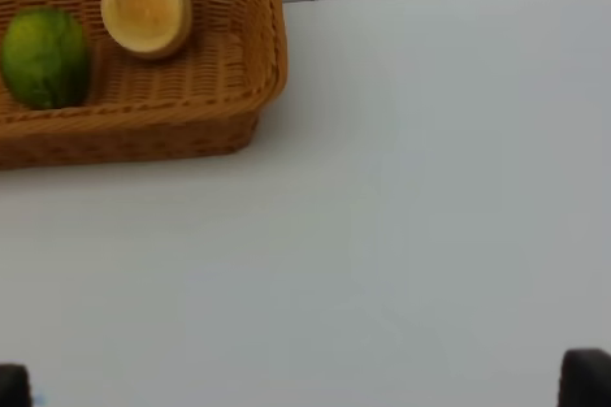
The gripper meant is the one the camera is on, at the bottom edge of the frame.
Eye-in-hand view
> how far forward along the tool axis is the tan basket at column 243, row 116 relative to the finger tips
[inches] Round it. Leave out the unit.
15
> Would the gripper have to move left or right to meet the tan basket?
left
